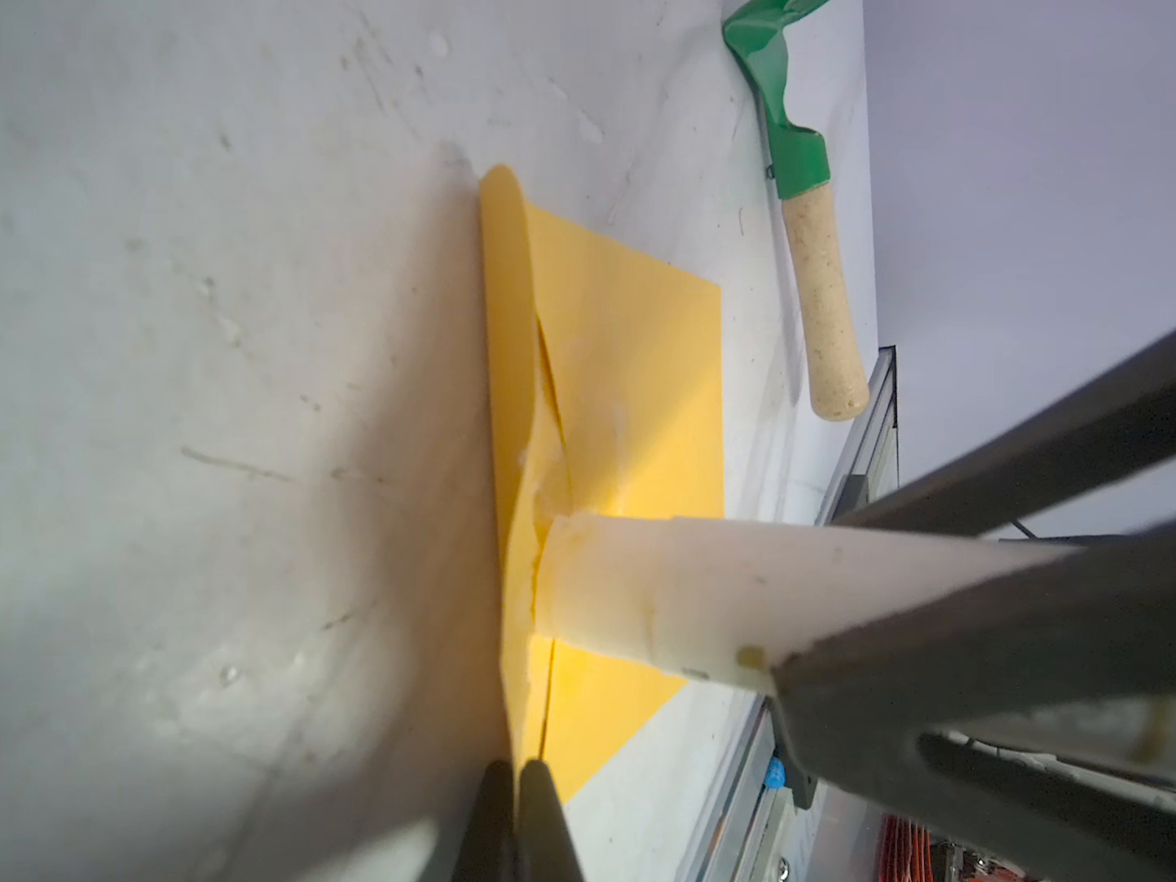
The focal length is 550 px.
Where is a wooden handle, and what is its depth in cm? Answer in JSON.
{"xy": [840, 392], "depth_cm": 23.0}
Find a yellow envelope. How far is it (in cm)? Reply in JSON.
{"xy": [607, 372], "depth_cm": 12.0}
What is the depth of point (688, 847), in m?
0.168
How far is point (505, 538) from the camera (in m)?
0.096
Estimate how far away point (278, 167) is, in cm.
6.4
